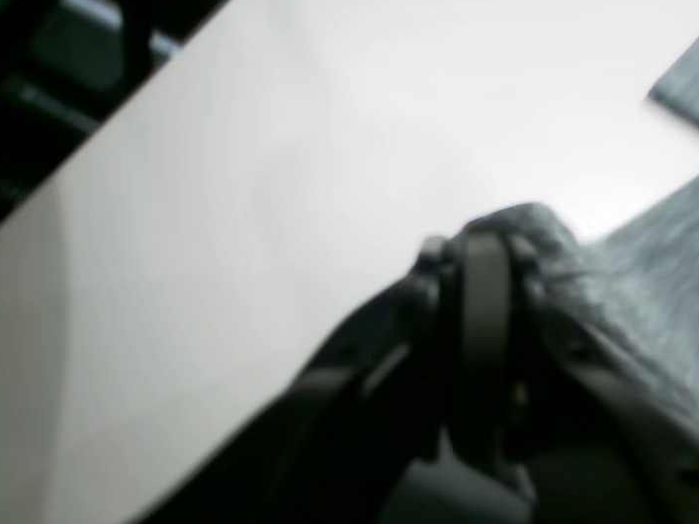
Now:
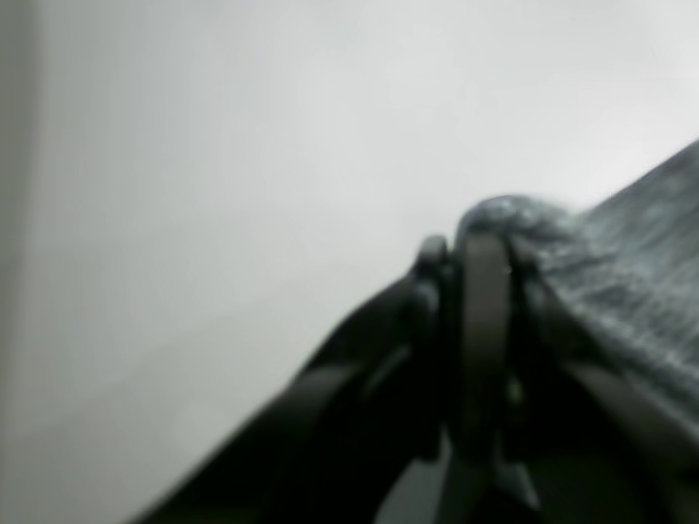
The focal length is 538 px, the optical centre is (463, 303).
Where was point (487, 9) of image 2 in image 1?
[400, 227]
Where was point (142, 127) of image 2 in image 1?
[141, 337]
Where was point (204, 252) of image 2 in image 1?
[188, 433]
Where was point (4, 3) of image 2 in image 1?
[35, 246]
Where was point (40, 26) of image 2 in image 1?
[63, 262]
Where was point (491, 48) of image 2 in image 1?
[403, 257]
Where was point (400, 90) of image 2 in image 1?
[337, 294]
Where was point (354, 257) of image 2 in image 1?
hidden
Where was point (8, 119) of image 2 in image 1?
[37, 337]
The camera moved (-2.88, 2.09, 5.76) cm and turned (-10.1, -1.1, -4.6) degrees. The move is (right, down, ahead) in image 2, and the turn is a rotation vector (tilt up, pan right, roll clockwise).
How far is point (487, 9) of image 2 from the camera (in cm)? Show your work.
Match in image 1: (400, 227)
Lens distortion: small
Corrected for the turn = (400, 227) rotated by (10.1, 1.1, 4.6) degrees = (418, 122)
Parallax in y = 122 - 9 = 113 px
Pixels from centre = 122 - 303 = -181 px
Depth = (focal length × move down - pixels from centre × move ahead) / parallax = (538 × 2.09 - (-181) × 5.76) / 113 = (1124.42 - (-1042.56)) / 113 = 2166.98 / 113 = 19.2 cm
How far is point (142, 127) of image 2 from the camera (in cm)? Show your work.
Match in image 1: (141, 337)
Lens distortion: small
Corrected for the turn = (141, 337) rotated by (10.1, 1.1, 4.6) degrees = (154, 217)
Parallax in y = 217 - 127 = 90 px
Pixels from centre = 217 - 303 = -86 px
Depth = (focal length × move down - pixels from centre × move ahead) / parallax = (538 × 2.09 - (-86) × 5.76) / 90 = (1124.42 - (-495.36)) / 90 = 1619.78 / 90 = 18.0 cm
